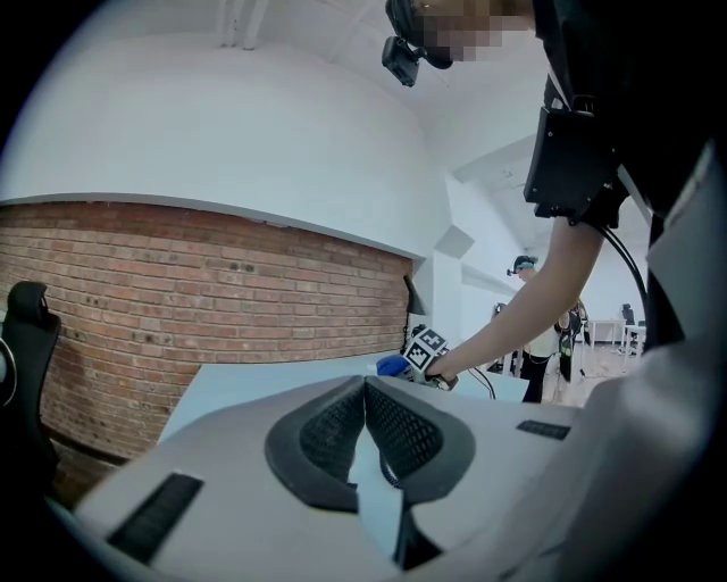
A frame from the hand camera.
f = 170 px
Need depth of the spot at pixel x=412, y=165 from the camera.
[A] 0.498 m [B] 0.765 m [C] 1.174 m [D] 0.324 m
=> C
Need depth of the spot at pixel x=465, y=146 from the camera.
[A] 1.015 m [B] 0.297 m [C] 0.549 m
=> A
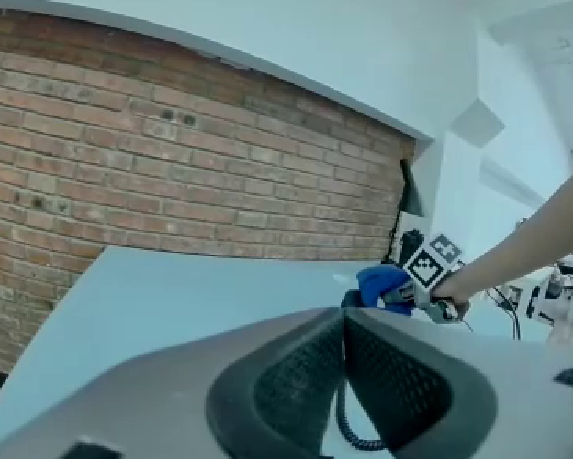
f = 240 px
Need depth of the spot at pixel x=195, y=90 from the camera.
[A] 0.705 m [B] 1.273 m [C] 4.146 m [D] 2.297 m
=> A
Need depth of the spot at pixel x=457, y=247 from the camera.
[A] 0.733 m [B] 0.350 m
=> B
